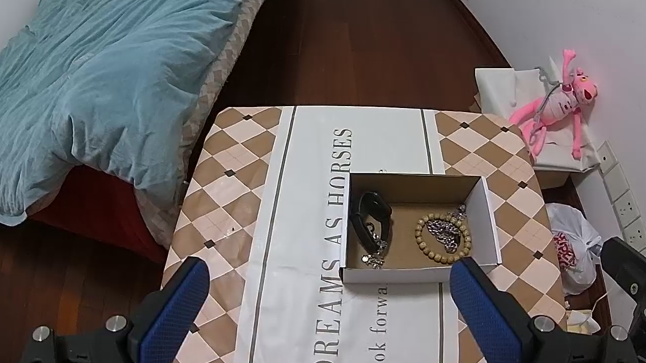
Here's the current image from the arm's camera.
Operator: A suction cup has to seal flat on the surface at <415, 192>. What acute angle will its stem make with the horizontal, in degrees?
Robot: around 2 degrees
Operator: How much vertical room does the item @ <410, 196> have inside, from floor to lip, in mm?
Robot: around 69 millimetres
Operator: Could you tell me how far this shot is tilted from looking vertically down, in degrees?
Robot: around 33 degrees
